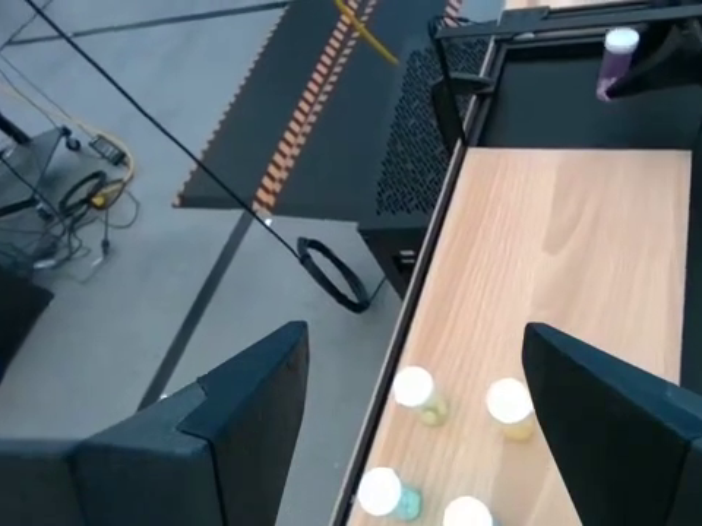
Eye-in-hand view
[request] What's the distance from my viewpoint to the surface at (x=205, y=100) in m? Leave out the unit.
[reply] 2.60
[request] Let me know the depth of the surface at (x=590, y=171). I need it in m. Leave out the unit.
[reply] 0.41
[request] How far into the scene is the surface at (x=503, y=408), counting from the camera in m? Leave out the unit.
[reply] 0.28
